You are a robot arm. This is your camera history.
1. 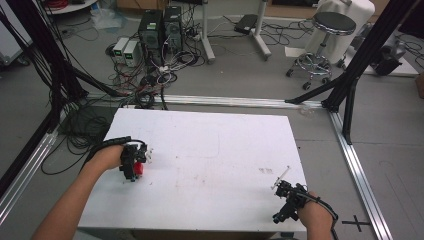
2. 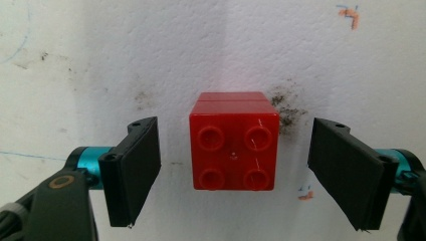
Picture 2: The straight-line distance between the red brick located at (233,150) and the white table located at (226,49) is 5.2 centimetres.
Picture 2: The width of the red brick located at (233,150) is 3.0 centimetres.
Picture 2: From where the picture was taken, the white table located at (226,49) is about 10.4 centimetres away.
